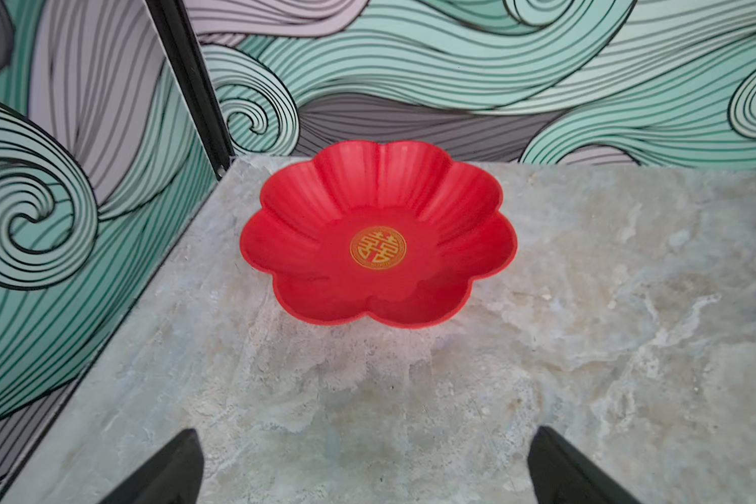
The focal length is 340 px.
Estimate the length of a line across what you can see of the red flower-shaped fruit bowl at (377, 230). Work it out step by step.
Real size ≈ 24.9 cm
Edge pixels: (242, 233), (516, 236)
Apparent size = √((516 - 242)² + (236 - 233)²) = 274 px
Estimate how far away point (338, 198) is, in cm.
40.9
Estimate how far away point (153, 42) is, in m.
0.407
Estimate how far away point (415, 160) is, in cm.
40.7
